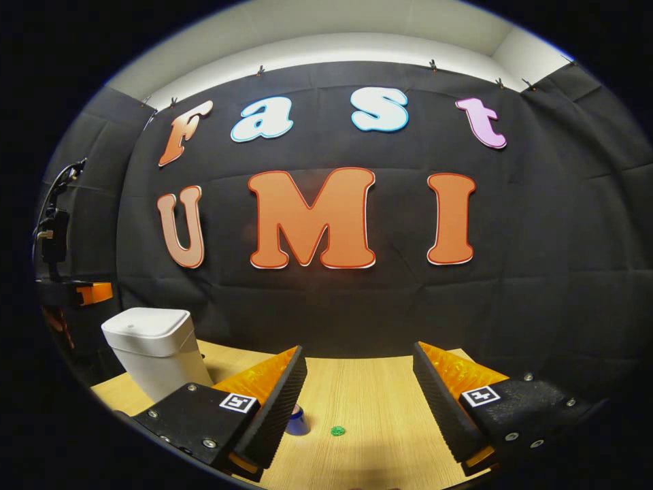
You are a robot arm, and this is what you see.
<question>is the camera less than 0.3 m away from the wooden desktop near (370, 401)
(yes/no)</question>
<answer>No.</answer>
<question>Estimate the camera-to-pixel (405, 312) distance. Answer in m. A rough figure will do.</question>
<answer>0.60 m.</answer>
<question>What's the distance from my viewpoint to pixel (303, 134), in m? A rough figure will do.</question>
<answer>0.60 m.</answer>
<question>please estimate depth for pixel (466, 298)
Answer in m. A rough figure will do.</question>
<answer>0.56 m.</answer>
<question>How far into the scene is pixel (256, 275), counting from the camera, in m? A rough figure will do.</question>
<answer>0.64 m.</answer>
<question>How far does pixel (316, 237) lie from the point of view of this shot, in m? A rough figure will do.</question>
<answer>0.60 m.</answer>
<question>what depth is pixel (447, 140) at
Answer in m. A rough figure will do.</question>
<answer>0.53 m.</answer>
